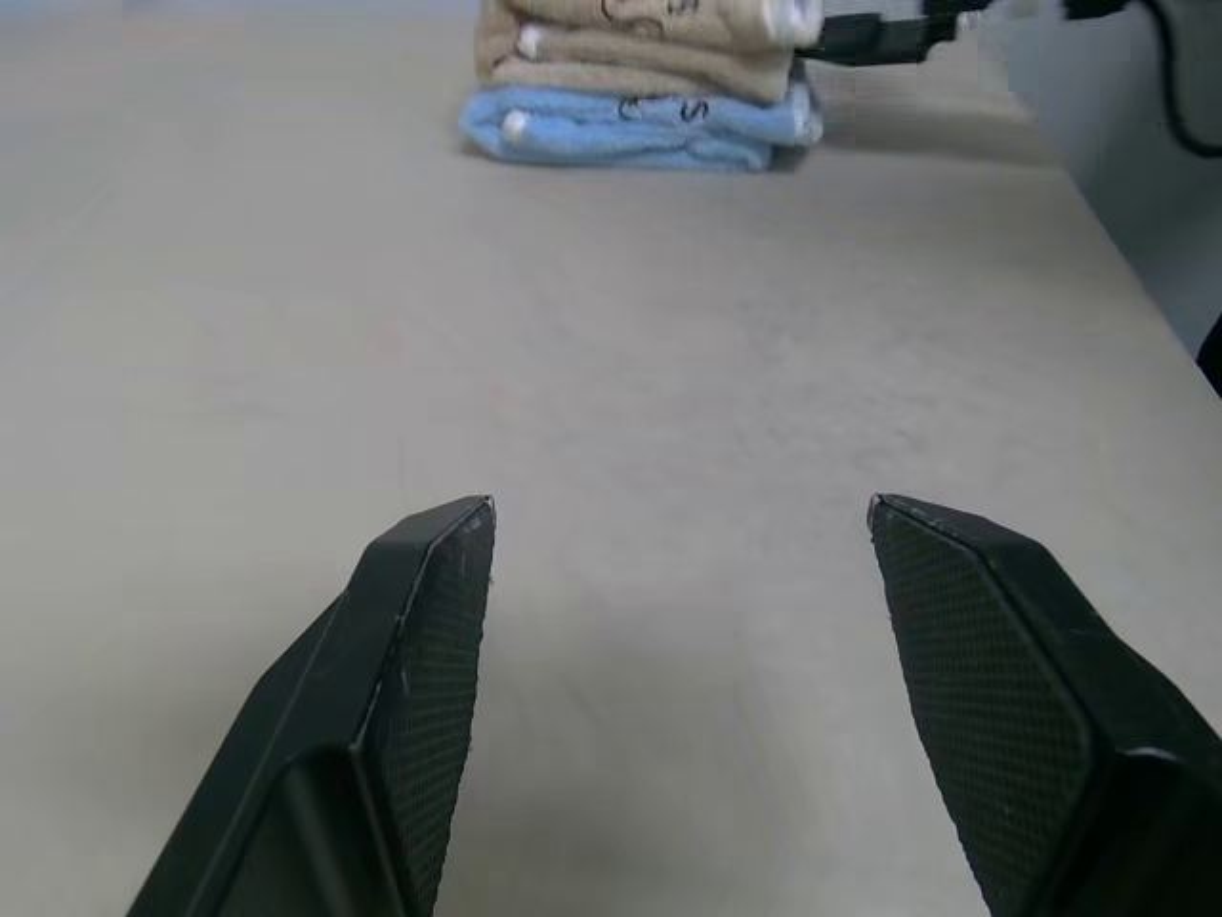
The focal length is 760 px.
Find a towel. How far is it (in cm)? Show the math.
Pixel: (516, 123)
Opposite edges: (473, 140), (820, 115)
Span in the image = sqrt((820 - 473)^2 + (140 - 115)^2) = 348 px
Real span: about 17.0 cm
Distance from the camera = focal length * real span / span in the image = 760 * 17.0 / 348 = 37.1 cm
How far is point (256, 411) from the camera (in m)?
0.222
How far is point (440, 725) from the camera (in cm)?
7.6
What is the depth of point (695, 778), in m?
0.133
